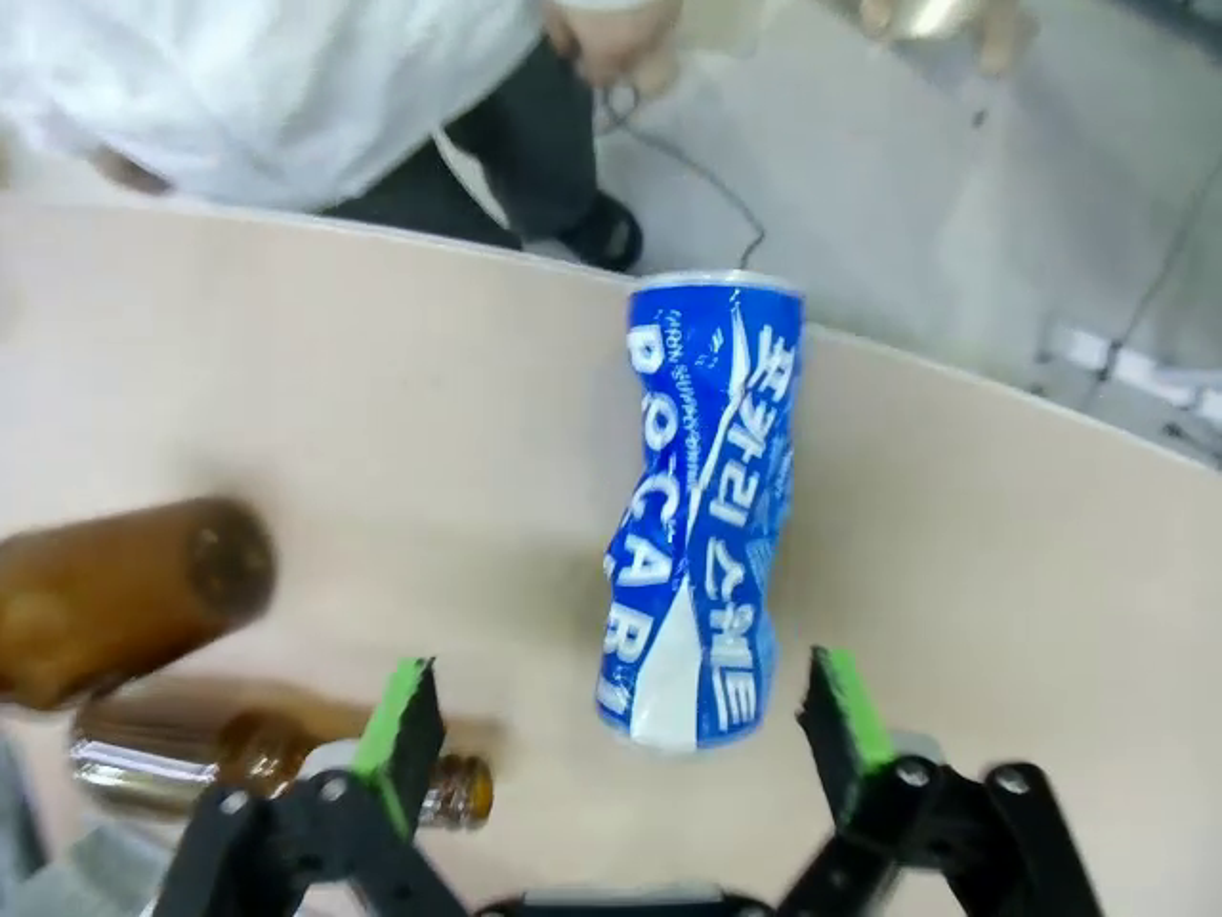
Give the true size of the dented blue can along its longest axis. Tell me briefly.
Answer:
12.9 cm end to end.
please estimate depth for the dented blue can
Tell me briefly.
Answer:
Estimated at 18.2 cm.
